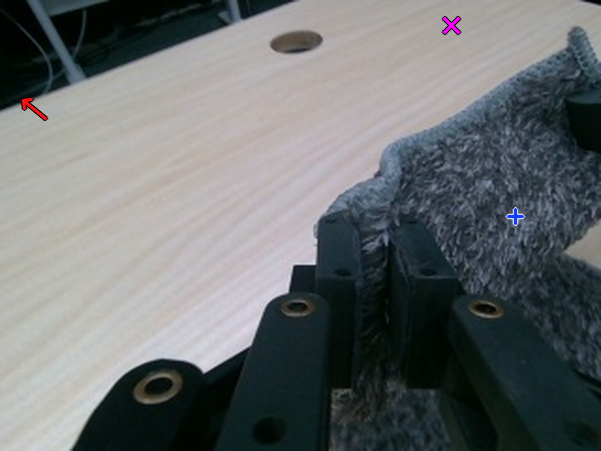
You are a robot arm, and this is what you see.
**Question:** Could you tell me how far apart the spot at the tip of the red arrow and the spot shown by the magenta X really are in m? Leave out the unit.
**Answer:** 1.874

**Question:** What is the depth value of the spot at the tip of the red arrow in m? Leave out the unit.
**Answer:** 1.732

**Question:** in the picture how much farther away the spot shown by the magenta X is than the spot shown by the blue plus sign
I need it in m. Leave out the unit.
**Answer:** 0.276

